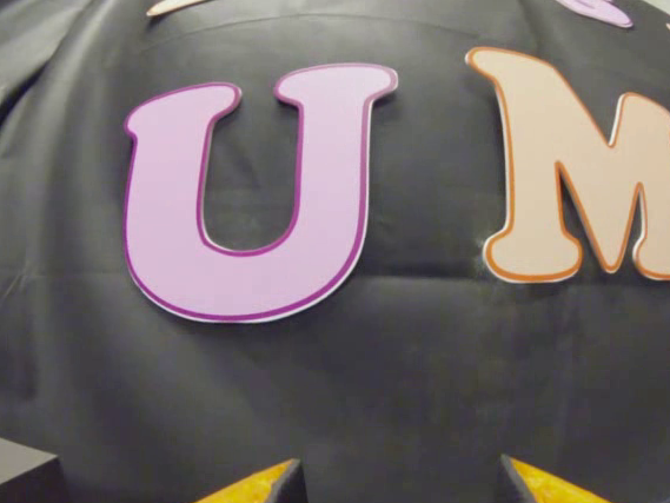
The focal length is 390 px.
The camera is separated from the surface at <556, 260> by 0.32 m.
In the comparison between the surface at <250, 66> and the surface at <143, 456>, the closer to the camera is the surface at <143, 456>.
The distance separating the surface at <543, 349> and the surface at <309, 375> is roughly 0.22 m.
